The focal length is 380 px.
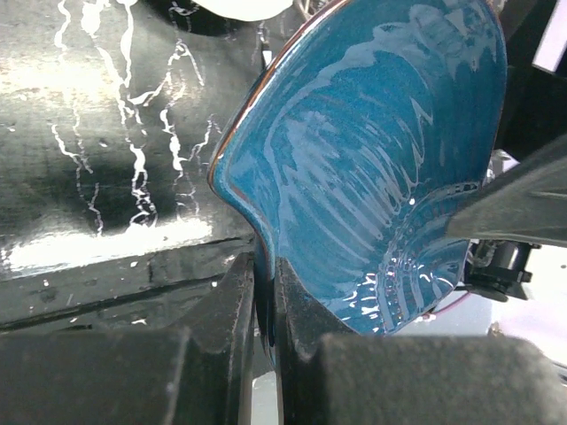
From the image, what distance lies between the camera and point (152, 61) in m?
0.31

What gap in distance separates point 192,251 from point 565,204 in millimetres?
282

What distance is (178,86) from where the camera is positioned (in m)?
0.32

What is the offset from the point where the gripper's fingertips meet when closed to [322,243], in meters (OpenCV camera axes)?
(0.023, -0.007, 0.008)

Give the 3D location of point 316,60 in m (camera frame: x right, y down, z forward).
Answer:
(0.010, -0.048, 0.122)

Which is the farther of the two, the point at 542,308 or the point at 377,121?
the point at 542,308

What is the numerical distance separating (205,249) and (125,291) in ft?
0.27

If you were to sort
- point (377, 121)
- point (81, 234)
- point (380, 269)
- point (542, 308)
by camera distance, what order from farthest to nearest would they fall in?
point (542, 308) > point (81, 234) > point (380, 269) > point (377, 121)

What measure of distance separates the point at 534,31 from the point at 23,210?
32.7cm

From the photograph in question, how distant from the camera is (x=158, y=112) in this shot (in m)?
0.32

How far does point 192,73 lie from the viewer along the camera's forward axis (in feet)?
1.08

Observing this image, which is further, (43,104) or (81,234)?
(81,234)

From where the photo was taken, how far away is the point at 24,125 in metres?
0.26

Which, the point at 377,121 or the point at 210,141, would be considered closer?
the point at 377,121

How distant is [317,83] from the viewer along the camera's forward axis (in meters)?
0.13

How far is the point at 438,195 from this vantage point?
0.637 ft

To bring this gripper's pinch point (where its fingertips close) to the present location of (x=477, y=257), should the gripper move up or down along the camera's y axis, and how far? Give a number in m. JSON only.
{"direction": "down", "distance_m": 0.042}

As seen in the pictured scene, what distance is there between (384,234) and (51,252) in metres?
0.24

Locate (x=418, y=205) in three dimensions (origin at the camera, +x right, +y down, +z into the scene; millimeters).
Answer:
(66, -3, 189)

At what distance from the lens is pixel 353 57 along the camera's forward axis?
0.13 metres

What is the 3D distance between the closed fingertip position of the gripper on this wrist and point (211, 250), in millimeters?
230

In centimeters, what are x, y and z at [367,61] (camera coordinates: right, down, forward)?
(2.9, -5.3, 13.6)

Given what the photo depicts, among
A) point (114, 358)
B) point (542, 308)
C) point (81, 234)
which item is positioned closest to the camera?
point (114, 358)

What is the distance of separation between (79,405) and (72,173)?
28.9cm

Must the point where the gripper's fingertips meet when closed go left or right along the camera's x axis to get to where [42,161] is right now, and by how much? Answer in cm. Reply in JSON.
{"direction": "left", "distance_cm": 16.4}

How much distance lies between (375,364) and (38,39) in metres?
0.31

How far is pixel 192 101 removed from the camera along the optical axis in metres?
0.33
